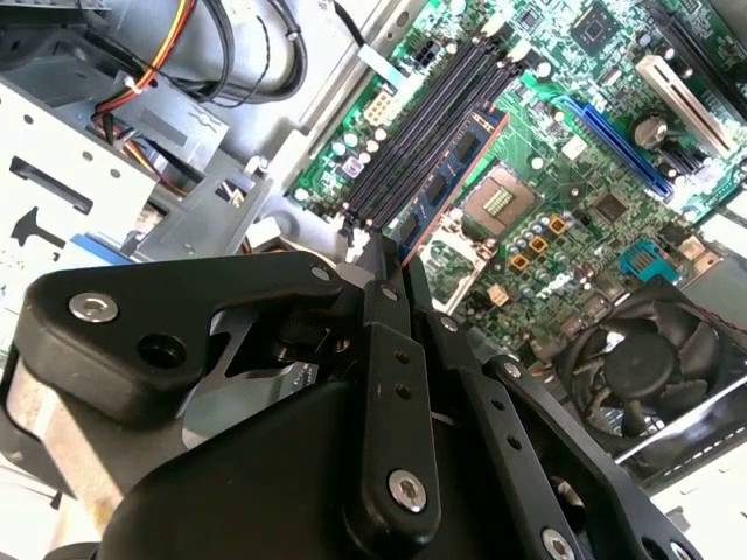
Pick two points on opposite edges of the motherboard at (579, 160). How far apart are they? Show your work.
Real size ≈ 25.2 cm
Opposite edges: (408, 33), (715, 261)
Apparent size = √((715 - 408)² + (261 - 33)²) = 382 px
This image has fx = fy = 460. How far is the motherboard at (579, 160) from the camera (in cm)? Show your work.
Depth = focal length × real size / apparent size = 460 × 25.2 / 382 = 30.3 cm
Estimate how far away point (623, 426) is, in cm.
26.0
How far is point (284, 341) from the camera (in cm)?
10.8
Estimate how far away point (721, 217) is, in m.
0.320
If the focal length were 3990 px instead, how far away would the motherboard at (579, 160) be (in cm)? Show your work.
Depth = focal length × real size / apparent size = 3990 × 25.2 / 382 = 263.2 cm
